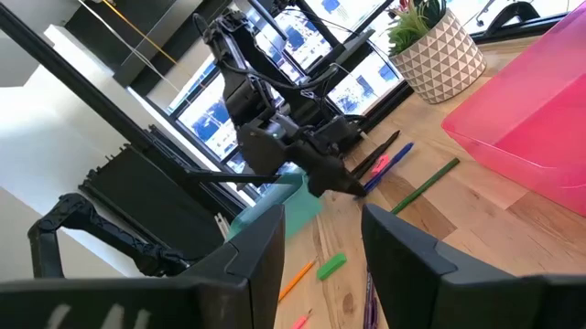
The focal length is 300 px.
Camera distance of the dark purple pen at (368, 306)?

Around 0.323 metres

